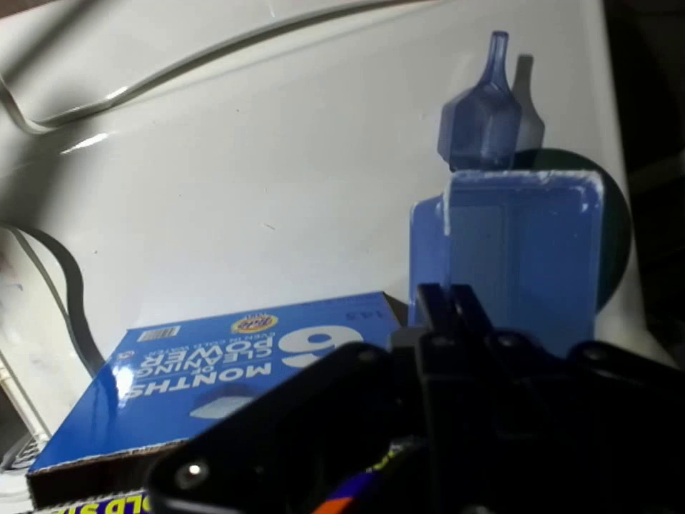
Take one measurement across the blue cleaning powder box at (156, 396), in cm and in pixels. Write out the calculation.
Physical span ~ 31.1 cm
Edge pixels: (29, 469), (324, 300)
Span in pixels = sqrt((324 - 29)**2 + (469 - 300)**2) = 340 px
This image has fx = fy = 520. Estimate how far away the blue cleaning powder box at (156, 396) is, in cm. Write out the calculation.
Depth = focal length * physical span / span in pixels = 520 * 31.1 / 340 = 47.6 cm
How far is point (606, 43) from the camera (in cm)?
55.4
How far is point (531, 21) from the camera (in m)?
0.54
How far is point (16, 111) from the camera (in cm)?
52.8
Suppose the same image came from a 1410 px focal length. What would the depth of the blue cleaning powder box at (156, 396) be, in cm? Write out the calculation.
Depth = focal length * physical span / span in pixels = 1410 * 31.1 / 340 = 129.0 cm
